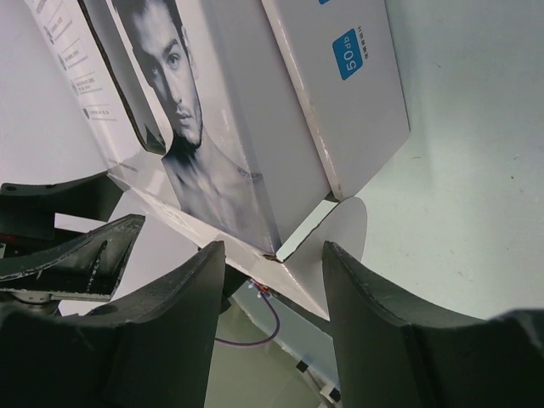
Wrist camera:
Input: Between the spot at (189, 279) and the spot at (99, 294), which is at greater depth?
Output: Checking the spot at (189, 279) against the spot at (99, 294), the farther from the camera turns out to be the spot at (99, 294).
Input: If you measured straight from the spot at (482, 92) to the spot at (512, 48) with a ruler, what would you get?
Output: The real-world distance between the spot at (482, 92) and the spot at (512, 48) is approximately 2.0 centimeters.
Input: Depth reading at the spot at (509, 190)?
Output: In this image, the depth of the spot at (509, 190) is roughly 16.8 centimeters.
